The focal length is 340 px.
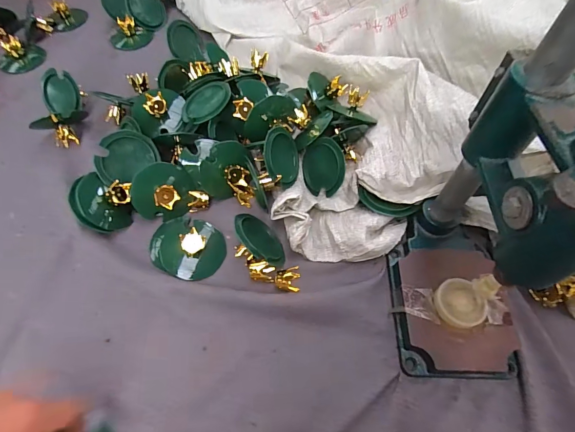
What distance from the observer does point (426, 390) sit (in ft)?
1.095

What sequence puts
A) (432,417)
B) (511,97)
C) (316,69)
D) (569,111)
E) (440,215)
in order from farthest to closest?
(316,69), (440,215), (432,417), (511,97), (569,111)

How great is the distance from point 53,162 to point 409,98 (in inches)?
19.69

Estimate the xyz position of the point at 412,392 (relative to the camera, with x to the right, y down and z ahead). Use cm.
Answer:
(12.4, 17.5, 33.3)

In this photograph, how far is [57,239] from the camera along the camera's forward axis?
410 mm

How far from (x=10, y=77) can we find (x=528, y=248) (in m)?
0.758

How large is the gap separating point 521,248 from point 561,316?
0.205 m

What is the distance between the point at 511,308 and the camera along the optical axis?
1.201 ft

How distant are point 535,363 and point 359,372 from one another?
182mm

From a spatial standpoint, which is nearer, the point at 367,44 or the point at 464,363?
the point at 464,363

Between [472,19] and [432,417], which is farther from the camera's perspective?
[472,19]

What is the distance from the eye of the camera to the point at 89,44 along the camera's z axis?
62.1 cm

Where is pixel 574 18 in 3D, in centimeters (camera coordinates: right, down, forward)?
(17.0, -11.7, 19.9)

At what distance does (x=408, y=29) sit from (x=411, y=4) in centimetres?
3.7

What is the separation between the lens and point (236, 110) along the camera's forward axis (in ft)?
1.464

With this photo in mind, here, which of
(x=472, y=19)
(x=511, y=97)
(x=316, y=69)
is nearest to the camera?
(x=511, y=97)

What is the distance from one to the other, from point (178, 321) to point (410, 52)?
1.640 ft

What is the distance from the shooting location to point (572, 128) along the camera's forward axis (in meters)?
0.213

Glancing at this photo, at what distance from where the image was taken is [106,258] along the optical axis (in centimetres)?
40.0

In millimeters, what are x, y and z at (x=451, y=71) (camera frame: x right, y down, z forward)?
(239, -211, 490)

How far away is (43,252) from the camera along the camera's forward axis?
0.405 metres

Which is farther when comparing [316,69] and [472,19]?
[316,69]

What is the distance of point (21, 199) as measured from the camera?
1.435ft
